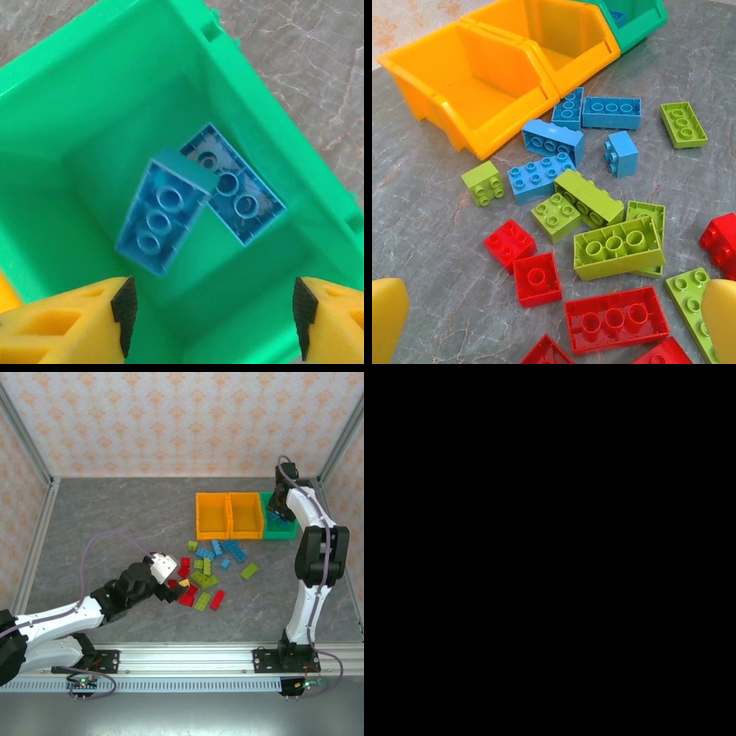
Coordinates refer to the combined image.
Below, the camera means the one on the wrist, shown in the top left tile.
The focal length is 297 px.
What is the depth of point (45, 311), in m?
0.069
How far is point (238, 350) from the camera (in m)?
0.146
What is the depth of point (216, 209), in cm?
16.4
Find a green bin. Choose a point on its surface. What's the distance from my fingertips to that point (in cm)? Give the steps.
Where the fingertips would meet: at (214, 290), depth ≈ 9.3 cm
Green bin: at (286, 151), depth ≈ 10.9 cm
Ahead = object depth − fingertip depth = 10.9 − 9.3 = 1.6 cm
Right of the fingertips ≈ 2.7 cm
Down from the fingertips ≈ -4.5 cm
Total distance = √(ahead² + right² + down²) = √(1.6² + 2.7² + (-4.5)²) = 5.5 cm
